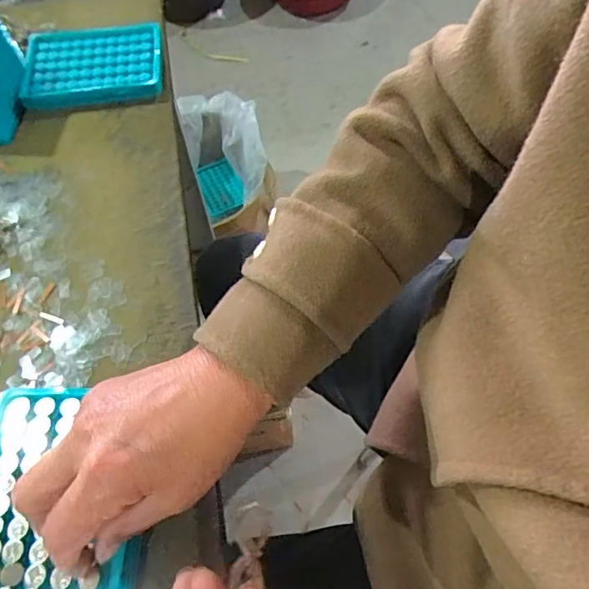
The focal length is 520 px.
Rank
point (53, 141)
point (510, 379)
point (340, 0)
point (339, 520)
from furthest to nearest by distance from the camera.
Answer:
point (340, 0) > point (339, 520) > point (53, 141) > point (510, 379)

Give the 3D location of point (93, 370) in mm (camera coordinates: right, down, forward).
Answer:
(-140, 53, 361)

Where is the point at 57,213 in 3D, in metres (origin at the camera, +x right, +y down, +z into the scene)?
(-0.200, -0.069, 0.435)

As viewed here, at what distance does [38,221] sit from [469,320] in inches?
13.87

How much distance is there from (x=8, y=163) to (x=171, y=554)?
35.9 cm

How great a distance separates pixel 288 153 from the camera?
4.723 feet

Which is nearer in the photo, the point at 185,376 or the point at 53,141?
the point at 185,376

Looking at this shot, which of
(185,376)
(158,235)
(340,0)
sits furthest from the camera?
(340,0)

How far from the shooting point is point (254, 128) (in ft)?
3.162

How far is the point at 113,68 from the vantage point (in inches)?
19.66

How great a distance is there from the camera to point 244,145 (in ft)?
3.355

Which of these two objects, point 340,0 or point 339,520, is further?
point 340,0

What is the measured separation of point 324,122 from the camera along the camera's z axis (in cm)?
149.7

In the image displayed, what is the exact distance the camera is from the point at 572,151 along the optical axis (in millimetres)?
184

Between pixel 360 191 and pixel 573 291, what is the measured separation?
131mm

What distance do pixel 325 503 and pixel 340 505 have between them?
29 mm

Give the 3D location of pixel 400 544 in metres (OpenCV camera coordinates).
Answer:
(0.080, 0.188, 0.388)

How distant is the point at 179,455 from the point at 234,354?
2.16 inches

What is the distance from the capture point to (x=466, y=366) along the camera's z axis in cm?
24.3

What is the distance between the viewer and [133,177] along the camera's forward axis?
1.491 feet

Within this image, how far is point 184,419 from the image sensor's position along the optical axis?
9.83 inches
